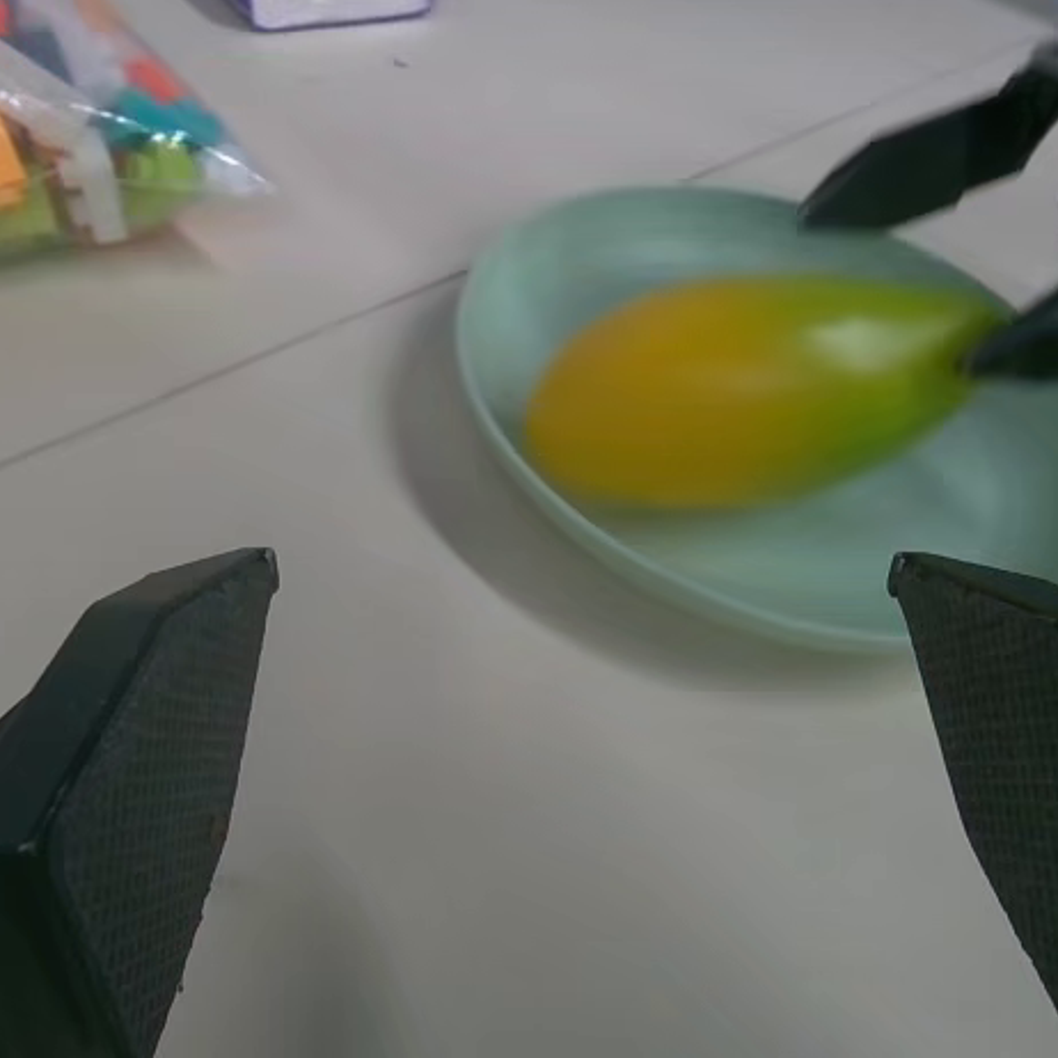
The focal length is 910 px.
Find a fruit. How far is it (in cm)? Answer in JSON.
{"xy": [745, 388], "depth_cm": 20.1}
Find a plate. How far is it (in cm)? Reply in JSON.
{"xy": [1020, 509], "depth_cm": 25.2}
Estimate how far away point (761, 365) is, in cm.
20.1
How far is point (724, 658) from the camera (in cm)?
21.5
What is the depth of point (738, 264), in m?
0.315
